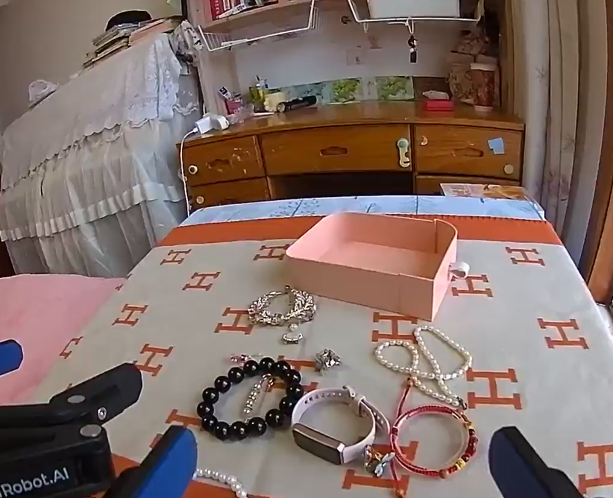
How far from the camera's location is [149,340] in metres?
0.405

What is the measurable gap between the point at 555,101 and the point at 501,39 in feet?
1.497

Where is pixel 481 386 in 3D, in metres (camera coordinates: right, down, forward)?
(0.146, 0.111, 0.267)

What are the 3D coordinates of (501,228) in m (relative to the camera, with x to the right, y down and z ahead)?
(0.287, -0.041, 0.496)

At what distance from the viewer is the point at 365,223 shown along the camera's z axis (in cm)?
49.1

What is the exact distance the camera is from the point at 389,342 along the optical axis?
1.088 ft

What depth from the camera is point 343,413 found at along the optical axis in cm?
27.3

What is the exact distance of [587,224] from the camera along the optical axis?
79.1 centimetres

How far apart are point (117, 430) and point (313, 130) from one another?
1.039 meters

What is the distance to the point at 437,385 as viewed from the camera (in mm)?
278

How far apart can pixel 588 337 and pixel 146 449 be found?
438mm

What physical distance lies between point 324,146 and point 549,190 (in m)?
0.719

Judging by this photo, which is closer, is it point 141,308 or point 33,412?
point 33,412

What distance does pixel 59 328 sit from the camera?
72.3 cm

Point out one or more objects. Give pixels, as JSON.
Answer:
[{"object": "red cord bangle", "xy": [436, 439]}, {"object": "watch", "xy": [336, 431]}]

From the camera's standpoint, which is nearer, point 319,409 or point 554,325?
point 319,409

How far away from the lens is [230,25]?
53.13 inches

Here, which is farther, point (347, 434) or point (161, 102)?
point (161, 102)
